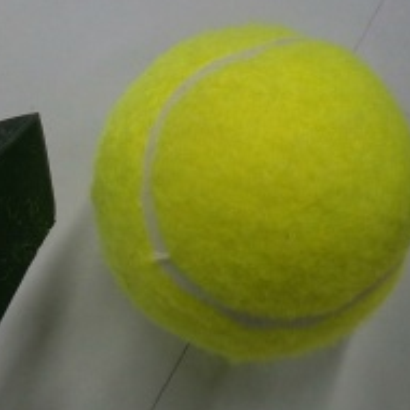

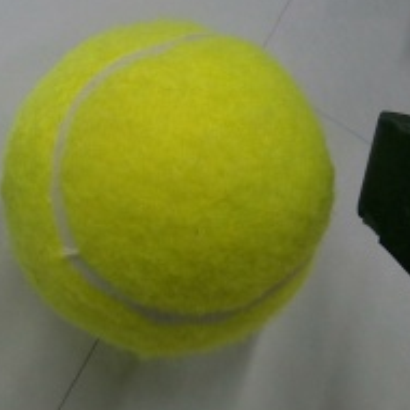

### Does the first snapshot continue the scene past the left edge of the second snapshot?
yes

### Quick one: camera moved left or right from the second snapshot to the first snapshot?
left

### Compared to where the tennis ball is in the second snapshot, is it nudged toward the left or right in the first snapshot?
right

